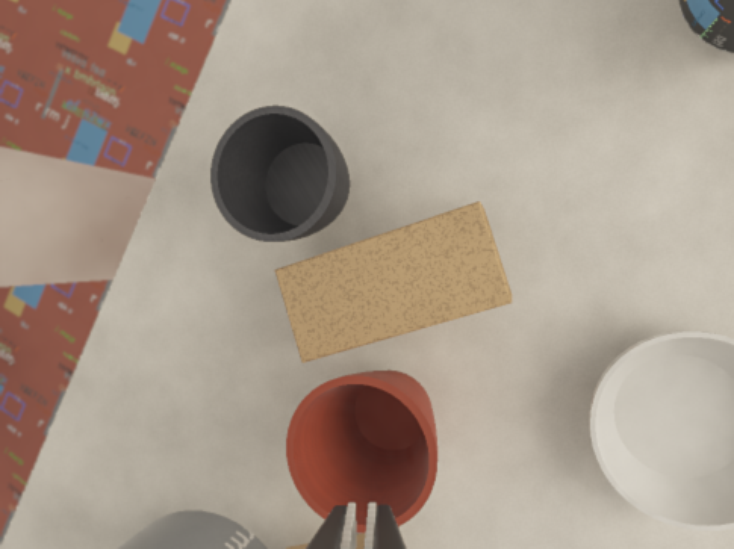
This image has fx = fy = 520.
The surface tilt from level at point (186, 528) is 90°.
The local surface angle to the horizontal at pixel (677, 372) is 0°.
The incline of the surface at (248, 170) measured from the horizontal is 79°.
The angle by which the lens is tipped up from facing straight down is 16°.
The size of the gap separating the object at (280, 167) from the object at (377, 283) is 0.9 cm.
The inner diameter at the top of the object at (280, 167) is 4.7 cm.
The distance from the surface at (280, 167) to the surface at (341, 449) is 12.6 cm.
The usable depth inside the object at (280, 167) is 3.2 cm.
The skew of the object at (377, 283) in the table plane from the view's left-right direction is 18°.
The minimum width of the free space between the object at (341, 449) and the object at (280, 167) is 5.5 cm.
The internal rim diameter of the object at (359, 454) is 5.0 cm.
